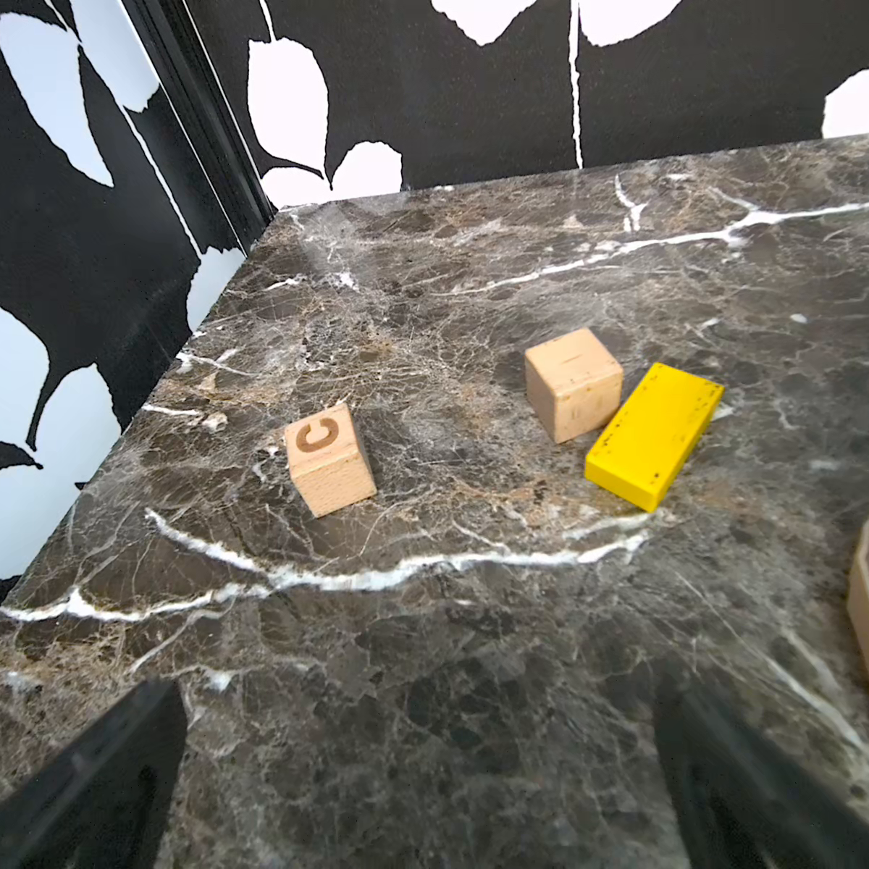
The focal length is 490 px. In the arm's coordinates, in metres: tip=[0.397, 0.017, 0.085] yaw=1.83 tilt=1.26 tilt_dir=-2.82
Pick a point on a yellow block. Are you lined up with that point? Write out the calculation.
Yellow block: pixel (638, 457)
Spot straight below the gripper: (464, 779)
Gap right in the picture ≈ 0.074 m
Gap up in the picture ≈ 0.089 m
Picture right, in the arm's axes = (cos(yaw), sin(yaw)) = (cos(1.83), sin(1.83)) = (-0.256, 0.967)
Picture up, in the arm's axes = (-sin(yaw), cos(yaw)) = (-0.967, -0.256)
Move = gap right × picture right + gap up × picture up = 0.074 × (-0.256, 0.967) + 0.089 × (-0.967, -0.256) = (-0.105, 0.049) m
Target = tip + move = (0.397, 0.017) + (-0.105, 0.049) = (0.292, 0.066) m
Distance to move = √((-0.105)² + 0.049²) = 0.116 m
Lined up (within 0.02 m)? 0.116 ≥ 0.02, so no
